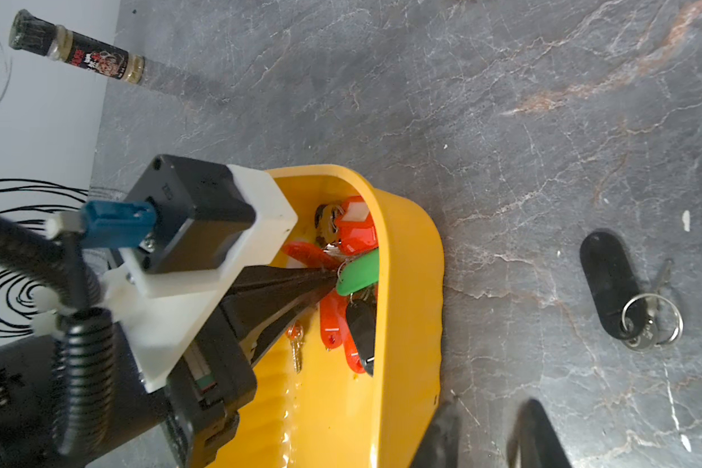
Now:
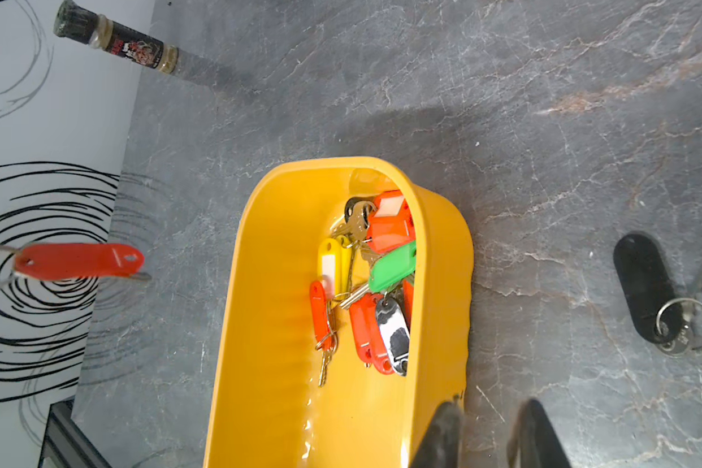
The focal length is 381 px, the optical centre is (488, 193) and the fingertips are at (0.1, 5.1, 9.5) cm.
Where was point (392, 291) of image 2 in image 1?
[362, 294]
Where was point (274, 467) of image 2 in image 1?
out of view
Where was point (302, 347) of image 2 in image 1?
[277, 360]
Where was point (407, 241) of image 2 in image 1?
[375, 245]
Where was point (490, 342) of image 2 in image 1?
[463, 346]
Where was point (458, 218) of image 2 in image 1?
[427, 222]
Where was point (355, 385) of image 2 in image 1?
[332, 393]
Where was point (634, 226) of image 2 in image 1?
[599, 224]
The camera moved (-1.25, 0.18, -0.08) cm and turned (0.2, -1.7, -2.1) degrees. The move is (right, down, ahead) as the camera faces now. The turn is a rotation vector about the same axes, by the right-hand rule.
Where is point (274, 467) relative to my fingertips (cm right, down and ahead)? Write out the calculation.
Match in image 1: out of view, so can't triangulate
Depth by eye: about 27.2 cm
Right of the camera: about -15.3 cm
Down from the camera: about 18.3 cm
Offset = (right, down, depth) - fingertips = (-15.3, 18.3, 27.2) - (0.1, 5.1, 9.5) = (-15.4, 13.2, 17.7) cm
Between the fingers? no
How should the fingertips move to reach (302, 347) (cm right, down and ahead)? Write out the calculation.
Match in image 1: (277, 360)
Lens distortion: small
Without the rotation = (277, 360) rotated by (-0.2, 1.7, 2.1) degrees = (285, 351)
Shift in x = 285 - 302 = -17 px
Pixels from centre = 285 - 488 = -203 px
Depth = (focal length * move right - pixels from centre * move ahead) / shift = (381 * (-1.25) - (-203) * (-0.08)) / (-17) = (-476.25 - 16.24) / (-17) = -492.49 / (-17) = 29.0 cm
Right of the camera: about -14.1 cm
Down from the camera: about 11.0 cm
Offset = (right, down, depth) - fingertips = (-14.1, 11.0, 29.0) - (0.1, 5.1, 9.5) = (-14.2, 5.9, 19.5) cm
Between the fingers? no
